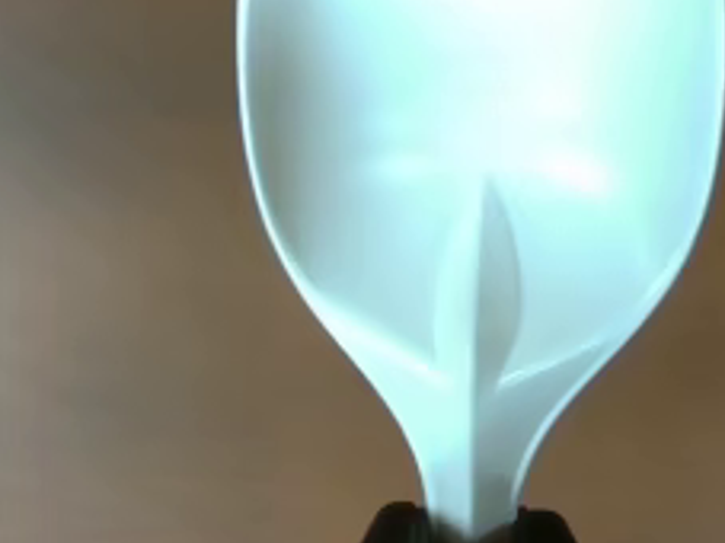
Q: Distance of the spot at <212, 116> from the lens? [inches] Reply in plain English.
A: It's roughly 7.4 inches from the lens.
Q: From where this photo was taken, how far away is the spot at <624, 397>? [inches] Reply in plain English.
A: Estimated at 7.2 inches.
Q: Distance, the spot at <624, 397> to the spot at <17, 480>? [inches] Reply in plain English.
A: roughly 4.4 inches
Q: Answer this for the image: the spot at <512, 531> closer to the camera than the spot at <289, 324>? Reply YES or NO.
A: YES.
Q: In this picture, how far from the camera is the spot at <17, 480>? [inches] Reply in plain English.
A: Looks like 7.9 inches.
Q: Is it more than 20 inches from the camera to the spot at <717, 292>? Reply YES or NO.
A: NO.
